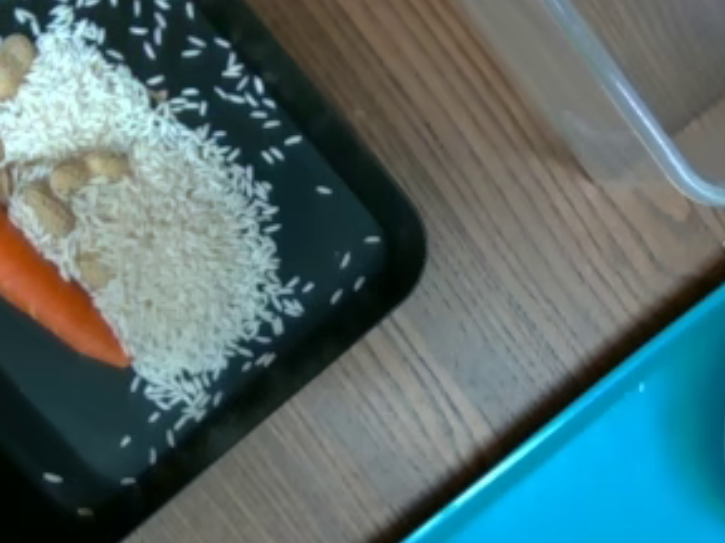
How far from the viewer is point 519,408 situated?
1.089 ft

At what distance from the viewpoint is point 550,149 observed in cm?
32.9

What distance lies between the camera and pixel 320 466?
327mm

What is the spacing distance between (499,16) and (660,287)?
12.8 cm

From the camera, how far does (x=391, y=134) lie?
1.063 feet

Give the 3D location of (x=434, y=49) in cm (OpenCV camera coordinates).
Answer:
(2.9, -8.8, 32.4)

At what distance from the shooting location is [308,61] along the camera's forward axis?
0.321 metres

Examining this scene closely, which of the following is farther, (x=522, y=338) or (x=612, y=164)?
(x=522, y=338)

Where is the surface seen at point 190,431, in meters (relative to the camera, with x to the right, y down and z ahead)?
(-0.067, 0.062, 0.319)

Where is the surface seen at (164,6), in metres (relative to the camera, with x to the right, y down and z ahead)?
(-0.075, -0.101, 0.313)

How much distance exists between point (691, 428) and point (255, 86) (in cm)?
22.4

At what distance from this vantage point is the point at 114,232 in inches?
11.94

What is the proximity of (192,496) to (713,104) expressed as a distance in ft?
0.868

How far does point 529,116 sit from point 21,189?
195mm

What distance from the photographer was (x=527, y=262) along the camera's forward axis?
0.330 metres

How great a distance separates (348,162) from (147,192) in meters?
0.076

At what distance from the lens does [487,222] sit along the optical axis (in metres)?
0.328

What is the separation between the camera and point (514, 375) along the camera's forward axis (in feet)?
1.088

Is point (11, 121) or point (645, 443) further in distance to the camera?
point (645, 443)

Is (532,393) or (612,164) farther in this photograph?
(532,393)

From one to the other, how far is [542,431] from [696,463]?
2.75 inches
